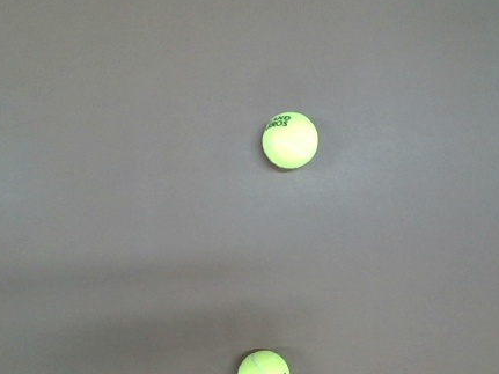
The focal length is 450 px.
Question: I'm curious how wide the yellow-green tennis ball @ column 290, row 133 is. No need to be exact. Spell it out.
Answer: seven centimetres

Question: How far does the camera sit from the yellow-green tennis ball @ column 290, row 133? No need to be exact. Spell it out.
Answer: fifty-two centimetres

